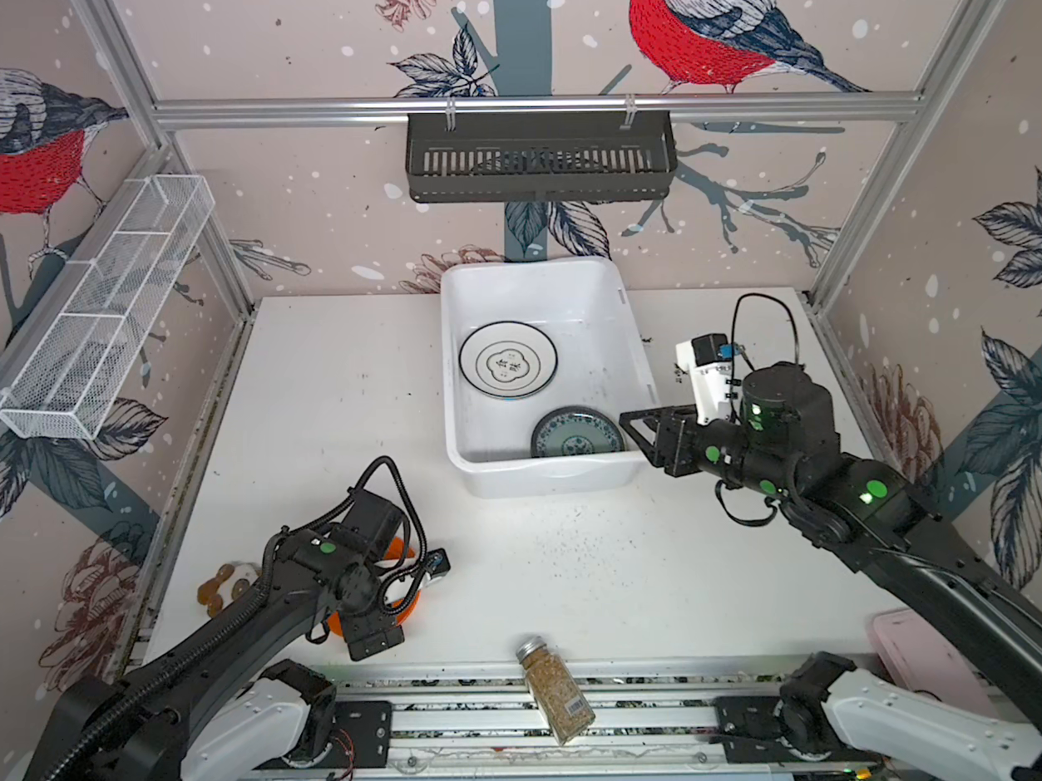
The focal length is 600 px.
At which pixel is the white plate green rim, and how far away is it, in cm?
(501, 359), 111.1 cm
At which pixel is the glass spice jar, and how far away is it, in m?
(568, 713), 0.723 m
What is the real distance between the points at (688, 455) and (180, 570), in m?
0.76
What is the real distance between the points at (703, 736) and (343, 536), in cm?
51.9
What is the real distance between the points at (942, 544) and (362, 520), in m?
0.55
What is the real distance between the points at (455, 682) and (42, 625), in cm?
51.7
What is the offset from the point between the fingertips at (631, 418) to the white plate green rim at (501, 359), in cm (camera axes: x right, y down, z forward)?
-15.4, -6.5, 39.9
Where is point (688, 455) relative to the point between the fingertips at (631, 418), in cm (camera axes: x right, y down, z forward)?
3.8, 2.8, -9.1
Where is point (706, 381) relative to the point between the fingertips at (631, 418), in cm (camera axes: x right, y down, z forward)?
6.1, -4.7, -8.1
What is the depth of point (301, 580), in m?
0.57
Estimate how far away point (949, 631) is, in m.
0.46
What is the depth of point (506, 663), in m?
0.81
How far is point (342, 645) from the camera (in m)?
0.75
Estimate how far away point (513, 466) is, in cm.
82.6
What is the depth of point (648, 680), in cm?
81.3
